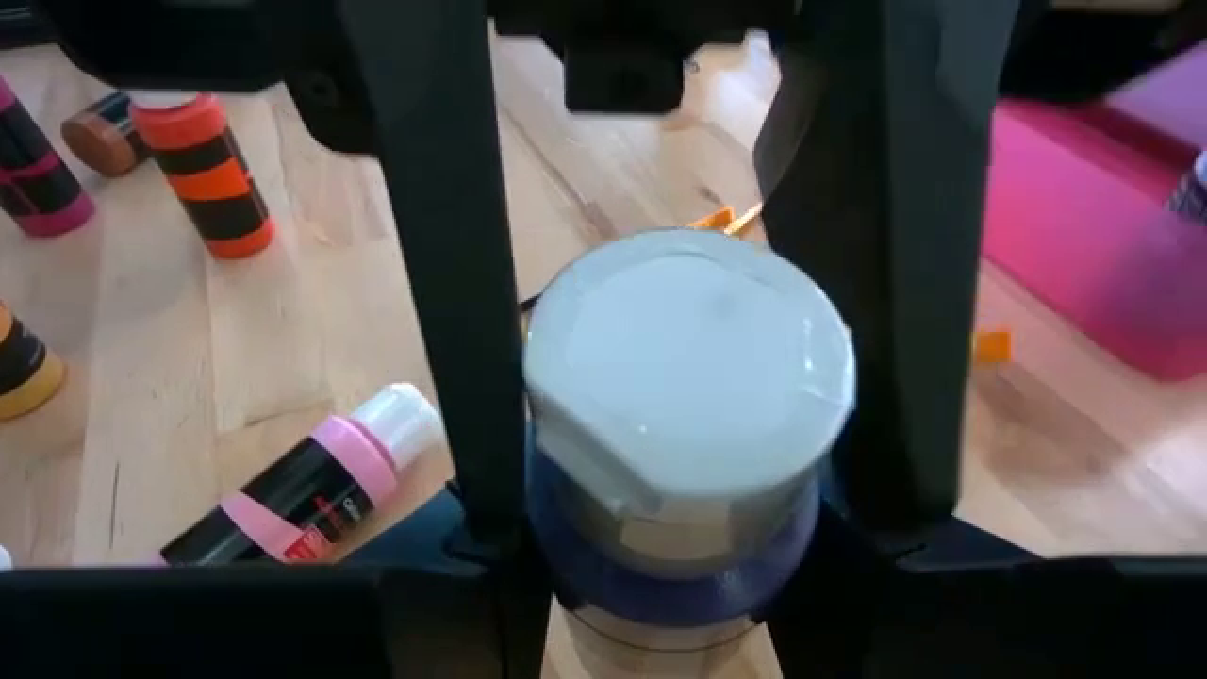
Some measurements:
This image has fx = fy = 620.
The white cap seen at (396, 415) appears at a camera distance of 213 mm.
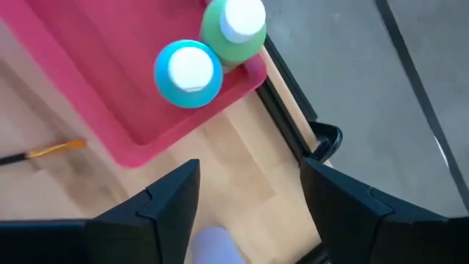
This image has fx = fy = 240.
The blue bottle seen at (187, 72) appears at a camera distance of 149 mm.
